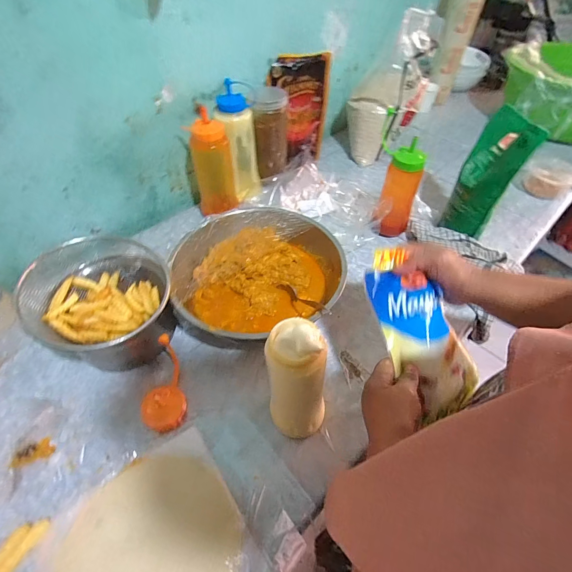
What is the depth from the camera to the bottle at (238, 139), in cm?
72.1
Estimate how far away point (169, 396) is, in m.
0.453
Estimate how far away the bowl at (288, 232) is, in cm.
56.9
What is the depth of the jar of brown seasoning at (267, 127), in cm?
76.9
